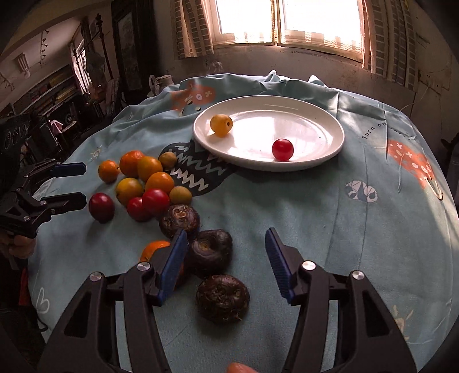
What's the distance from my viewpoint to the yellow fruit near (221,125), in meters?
0.277 m

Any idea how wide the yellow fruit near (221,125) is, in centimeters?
3.8 cm

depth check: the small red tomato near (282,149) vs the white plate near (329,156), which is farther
The small red tomato

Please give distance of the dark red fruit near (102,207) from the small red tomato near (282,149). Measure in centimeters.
24.8 cm

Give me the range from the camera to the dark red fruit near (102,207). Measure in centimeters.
18.8 cm

